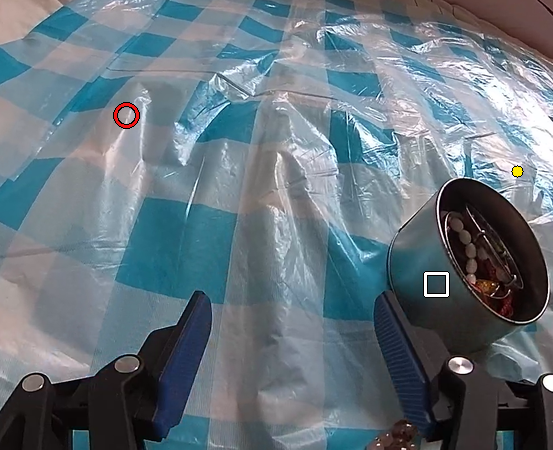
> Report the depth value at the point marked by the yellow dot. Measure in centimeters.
27.2 cm, roughly.
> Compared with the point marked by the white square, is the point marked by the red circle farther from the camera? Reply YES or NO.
YES
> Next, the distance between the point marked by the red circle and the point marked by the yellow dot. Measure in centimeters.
They're about 34.8 cm apart.
